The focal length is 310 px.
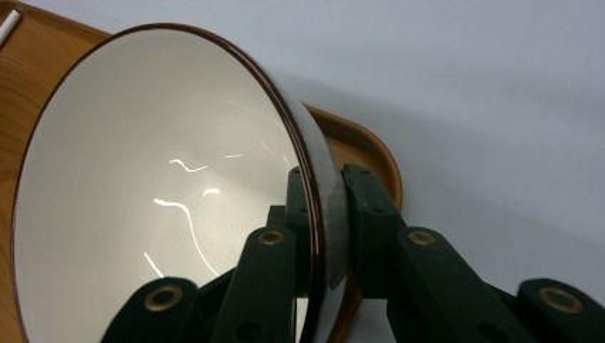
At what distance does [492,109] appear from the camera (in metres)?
0.131

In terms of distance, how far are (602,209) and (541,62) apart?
0.063 meters

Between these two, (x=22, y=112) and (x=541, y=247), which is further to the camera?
(x=22, y=112)

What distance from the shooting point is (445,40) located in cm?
14.6

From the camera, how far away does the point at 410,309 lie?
0.202ft

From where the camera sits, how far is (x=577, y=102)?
123 millimetres

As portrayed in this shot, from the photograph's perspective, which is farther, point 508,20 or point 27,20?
point 27,20

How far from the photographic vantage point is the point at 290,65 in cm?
16.9

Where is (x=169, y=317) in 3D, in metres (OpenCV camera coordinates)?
(-0.022, 0.025, 0.052)

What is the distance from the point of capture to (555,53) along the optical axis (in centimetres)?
13.0

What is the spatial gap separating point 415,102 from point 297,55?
69 millimetres

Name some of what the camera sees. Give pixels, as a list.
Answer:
- bowl [157,186]

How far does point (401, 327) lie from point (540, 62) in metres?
0.130

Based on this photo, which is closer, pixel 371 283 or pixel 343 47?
pixel 371 283

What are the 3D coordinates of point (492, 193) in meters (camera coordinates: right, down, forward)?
(0.076, 0.009, 0.123)

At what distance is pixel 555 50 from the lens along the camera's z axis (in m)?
0.130

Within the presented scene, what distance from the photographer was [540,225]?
0.379 ft

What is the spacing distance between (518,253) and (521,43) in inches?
3.56
